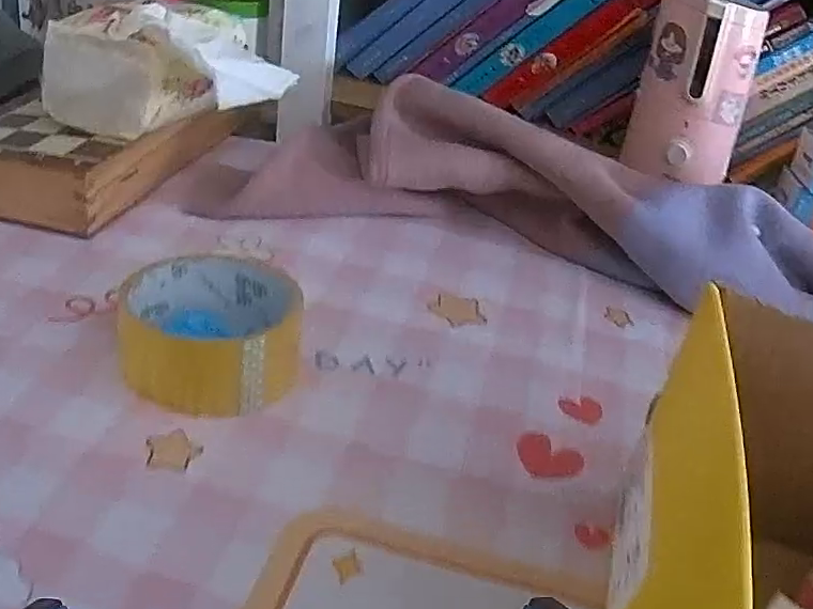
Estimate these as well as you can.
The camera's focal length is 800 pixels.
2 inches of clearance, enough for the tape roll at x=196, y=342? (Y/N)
N
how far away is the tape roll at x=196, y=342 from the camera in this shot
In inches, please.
14.1 inches
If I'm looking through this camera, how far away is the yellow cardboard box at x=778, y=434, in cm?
30.2 centimetres
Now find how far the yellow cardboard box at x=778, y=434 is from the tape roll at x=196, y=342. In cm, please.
26.3 centimetres
